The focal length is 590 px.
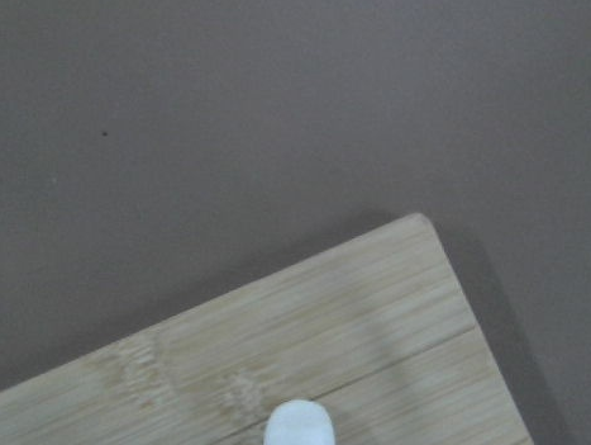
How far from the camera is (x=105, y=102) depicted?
0.591ft

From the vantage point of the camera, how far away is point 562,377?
16.2cm

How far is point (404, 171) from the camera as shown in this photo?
17.3 centimetres

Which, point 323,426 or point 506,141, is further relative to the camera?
point 506,141

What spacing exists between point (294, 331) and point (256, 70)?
0.080 m

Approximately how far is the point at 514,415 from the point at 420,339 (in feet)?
0.099

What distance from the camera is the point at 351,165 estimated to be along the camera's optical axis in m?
0.174

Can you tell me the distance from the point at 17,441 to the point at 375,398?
0.301 ft

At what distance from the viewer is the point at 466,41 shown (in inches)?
7.03

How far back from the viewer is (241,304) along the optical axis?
6.00 inches

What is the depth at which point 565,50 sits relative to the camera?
0.177 metres

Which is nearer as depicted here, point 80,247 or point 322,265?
point 322,265

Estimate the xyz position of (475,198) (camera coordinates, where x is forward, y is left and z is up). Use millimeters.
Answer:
(171, -53, 7)

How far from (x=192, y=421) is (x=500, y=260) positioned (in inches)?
3.79

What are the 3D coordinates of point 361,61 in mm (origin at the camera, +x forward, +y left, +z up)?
(179, -20, 48)

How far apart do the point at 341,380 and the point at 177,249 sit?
0.201ft

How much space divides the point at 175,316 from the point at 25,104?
0.267ft

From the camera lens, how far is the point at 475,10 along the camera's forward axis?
180 millimetres

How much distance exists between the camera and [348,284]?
0.152m

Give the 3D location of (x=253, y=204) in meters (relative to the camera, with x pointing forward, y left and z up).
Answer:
(0.174, 0.012, 0.005)

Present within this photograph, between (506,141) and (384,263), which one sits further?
(506,141)
